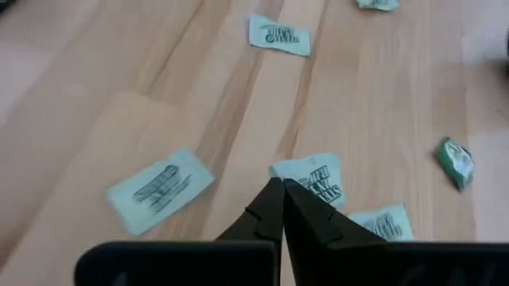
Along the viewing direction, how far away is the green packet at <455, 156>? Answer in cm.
24.9 centimeters
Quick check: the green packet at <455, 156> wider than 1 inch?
Yes
